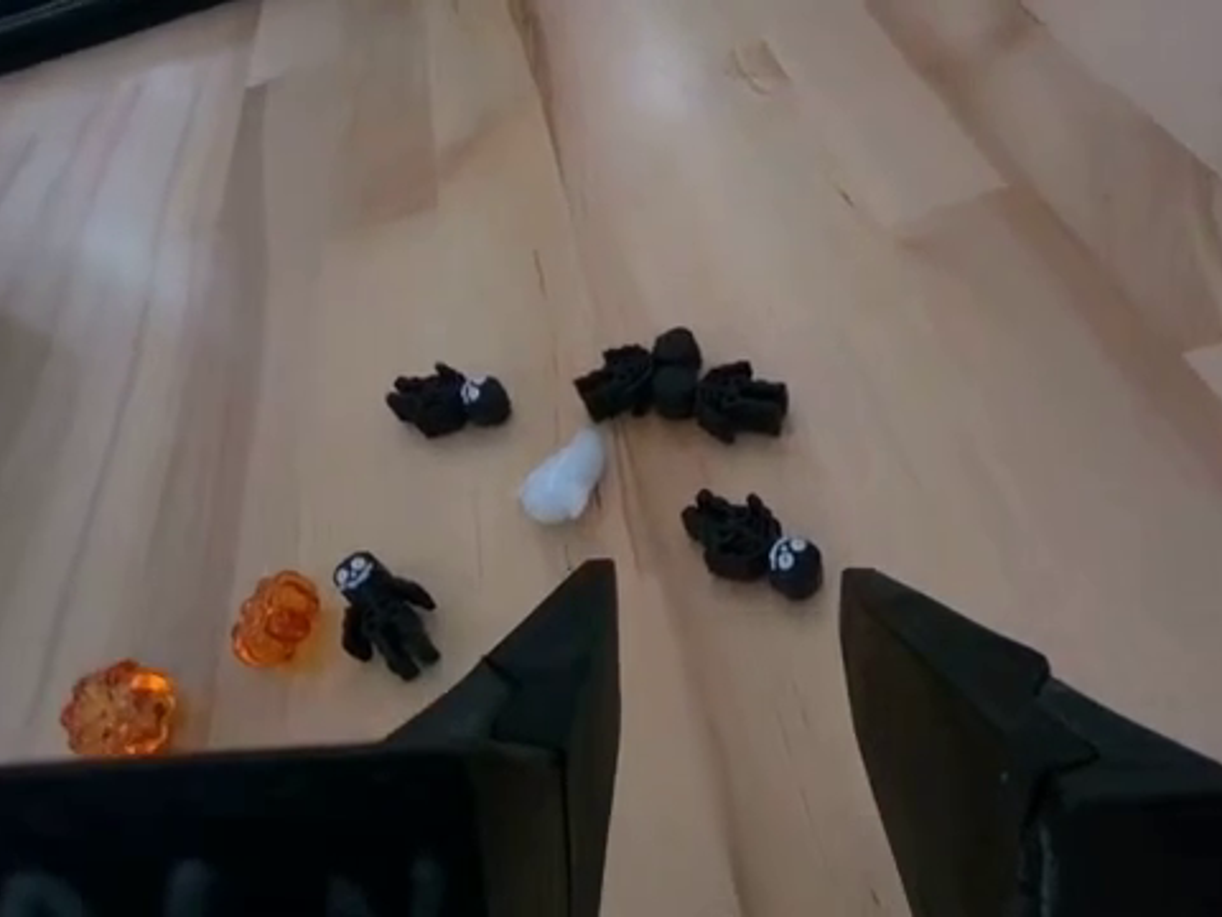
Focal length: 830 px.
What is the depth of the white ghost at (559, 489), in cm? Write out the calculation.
Actual span ≈ 2.5 cm
Opposite edges: (529, 515), (605, 451)
Span in the image = √((605 - 529)² + (515 - 451)²) = 99 px
Distance from the camera = focal length × actual span / span in the image = 830 × 2.5 / 99 = 21.0 cm
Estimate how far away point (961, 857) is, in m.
0.07
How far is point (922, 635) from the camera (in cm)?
8.4
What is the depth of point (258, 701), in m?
0.19
